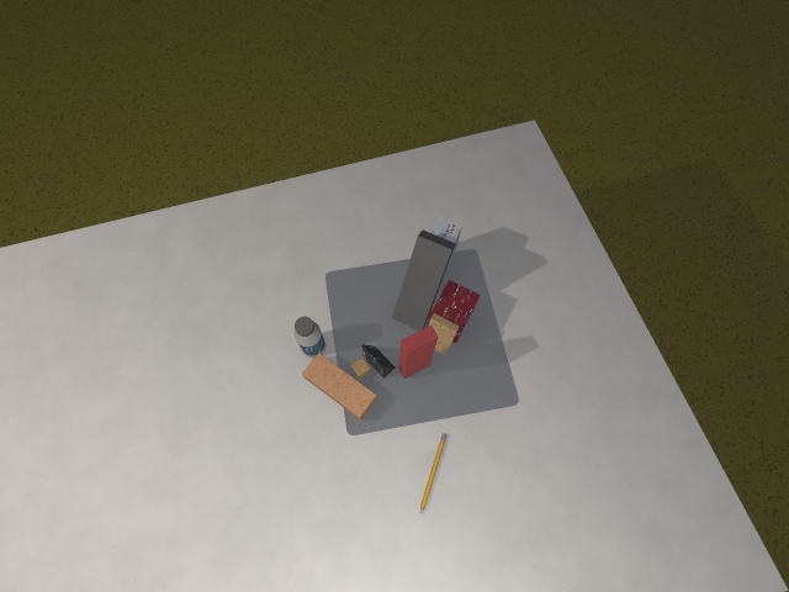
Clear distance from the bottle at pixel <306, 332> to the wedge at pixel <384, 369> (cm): 7.0
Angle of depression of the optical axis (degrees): 67
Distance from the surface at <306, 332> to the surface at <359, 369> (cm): 12.3
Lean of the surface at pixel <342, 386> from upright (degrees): 90
